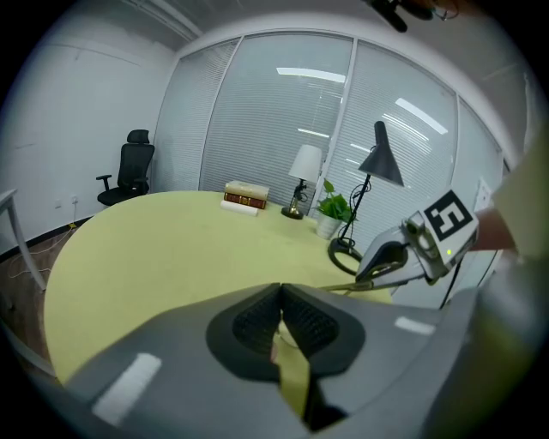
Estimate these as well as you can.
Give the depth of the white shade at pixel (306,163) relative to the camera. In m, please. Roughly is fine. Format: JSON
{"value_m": 0.60}
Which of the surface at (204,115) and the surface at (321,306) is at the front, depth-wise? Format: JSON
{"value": "surface at (321,306)"}
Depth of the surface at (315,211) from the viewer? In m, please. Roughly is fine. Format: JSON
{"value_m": 0.97}
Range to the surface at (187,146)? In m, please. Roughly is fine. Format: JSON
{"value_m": 1.14}
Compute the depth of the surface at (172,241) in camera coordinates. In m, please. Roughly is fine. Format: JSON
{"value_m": 0.26}
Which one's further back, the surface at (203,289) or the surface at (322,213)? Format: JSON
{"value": "surface at (322,213)"}
